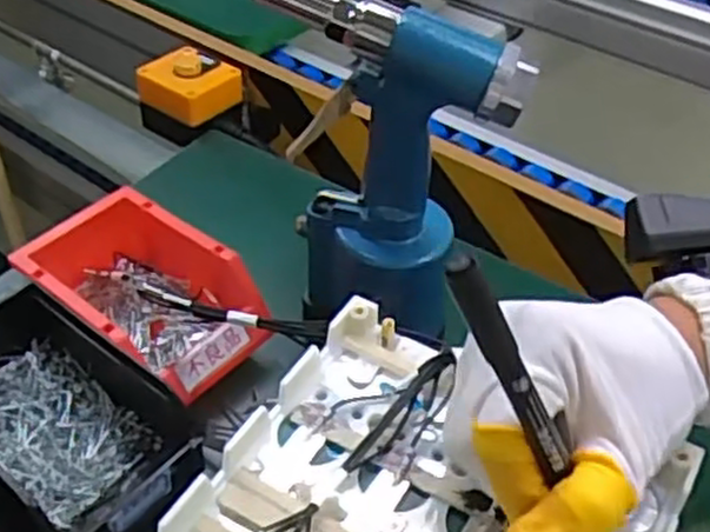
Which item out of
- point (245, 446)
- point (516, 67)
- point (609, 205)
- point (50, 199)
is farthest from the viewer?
point (50, 199)

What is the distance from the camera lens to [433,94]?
46.6cm

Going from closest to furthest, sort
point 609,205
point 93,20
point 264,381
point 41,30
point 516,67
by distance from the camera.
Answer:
point 516,67
point 264,381
point 609,205
point 93,20
point 41,30

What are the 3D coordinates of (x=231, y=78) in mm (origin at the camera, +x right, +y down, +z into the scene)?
(-129, -197, 885)

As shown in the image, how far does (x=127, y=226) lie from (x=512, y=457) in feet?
1.39

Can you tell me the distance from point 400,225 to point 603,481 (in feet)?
0.87

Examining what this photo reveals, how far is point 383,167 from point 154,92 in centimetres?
42.1

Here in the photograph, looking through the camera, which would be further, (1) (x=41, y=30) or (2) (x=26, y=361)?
(1) (x=41, y=30)

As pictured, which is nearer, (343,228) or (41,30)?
(343,228)

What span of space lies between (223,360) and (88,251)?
0.15m

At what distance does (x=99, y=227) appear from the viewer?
25.05 inches

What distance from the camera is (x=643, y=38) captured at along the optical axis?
1.17 m

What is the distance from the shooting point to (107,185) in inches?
56.80

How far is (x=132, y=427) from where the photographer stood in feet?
1.78

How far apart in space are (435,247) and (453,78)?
4.88 inches

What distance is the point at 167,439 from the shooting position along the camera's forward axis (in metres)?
0.53

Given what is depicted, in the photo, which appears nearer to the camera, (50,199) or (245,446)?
(245,446)

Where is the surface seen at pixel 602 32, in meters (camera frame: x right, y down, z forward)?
(0.343, -0.324, 1.192)

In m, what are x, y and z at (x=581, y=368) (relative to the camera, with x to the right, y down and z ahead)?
(0.082, 0.037, 0.310)

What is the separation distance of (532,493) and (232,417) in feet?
1.03

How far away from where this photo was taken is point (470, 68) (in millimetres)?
453

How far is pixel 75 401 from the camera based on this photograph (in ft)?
1.84

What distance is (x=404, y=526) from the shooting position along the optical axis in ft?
1.16
